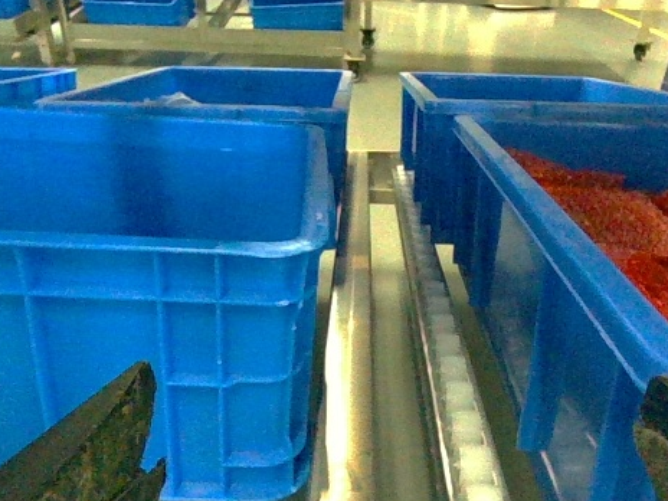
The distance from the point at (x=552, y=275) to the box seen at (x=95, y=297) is 0.232 meters.
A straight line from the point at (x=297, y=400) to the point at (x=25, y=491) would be 0.263 meters long.
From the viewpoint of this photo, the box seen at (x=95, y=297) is 0.272 meters away.
